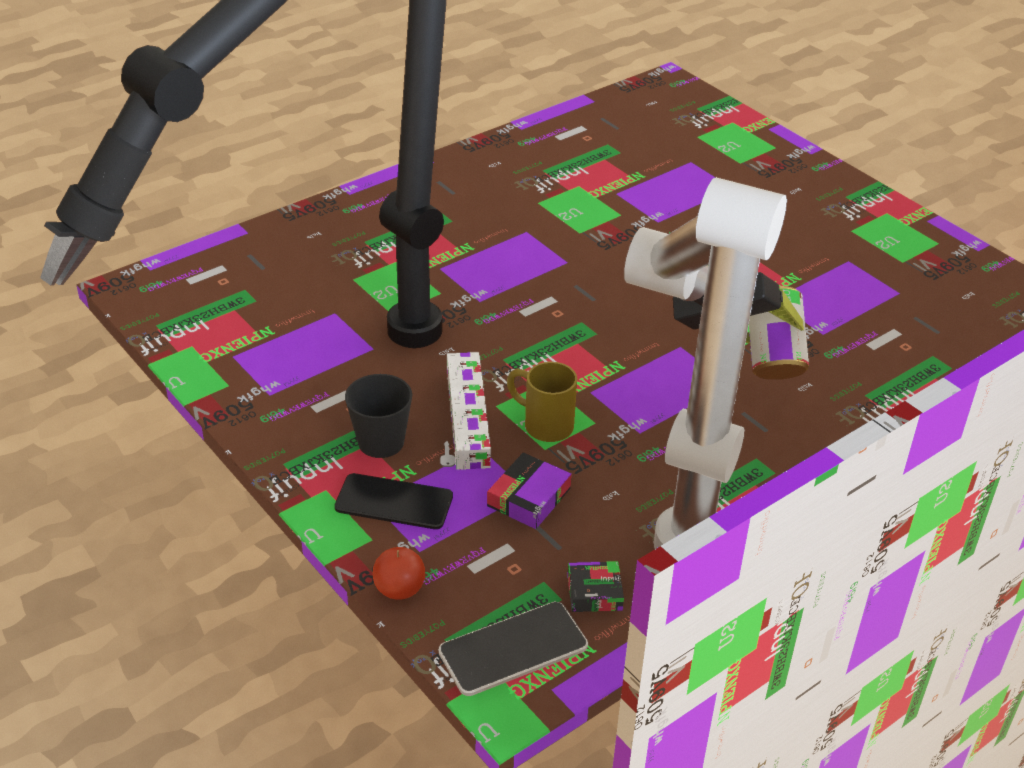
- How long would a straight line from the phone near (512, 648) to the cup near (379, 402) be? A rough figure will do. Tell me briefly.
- About 0.4 meters apart.
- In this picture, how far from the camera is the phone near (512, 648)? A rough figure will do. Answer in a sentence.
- I'd estimate 1.6 meters.
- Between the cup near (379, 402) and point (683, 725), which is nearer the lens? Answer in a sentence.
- Point (683, 725) is nearer.
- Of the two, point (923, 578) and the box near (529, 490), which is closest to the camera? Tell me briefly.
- Closer: point (923, 578)
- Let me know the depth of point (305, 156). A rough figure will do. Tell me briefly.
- Roughly 3.9 meters from the viewpoint.
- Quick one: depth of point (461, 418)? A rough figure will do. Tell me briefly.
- Roughly 1.9 meters.
